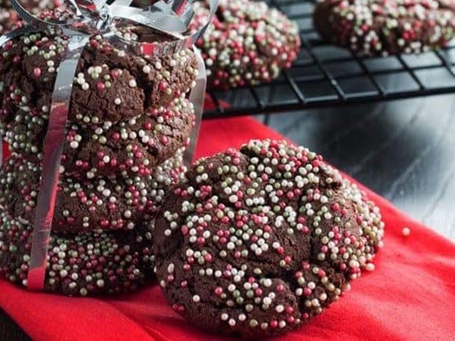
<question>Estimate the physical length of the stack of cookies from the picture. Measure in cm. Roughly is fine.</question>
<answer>8cm.</answer>
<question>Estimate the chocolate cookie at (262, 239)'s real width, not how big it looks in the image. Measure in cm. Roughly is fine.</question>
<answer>6cm.</answer>
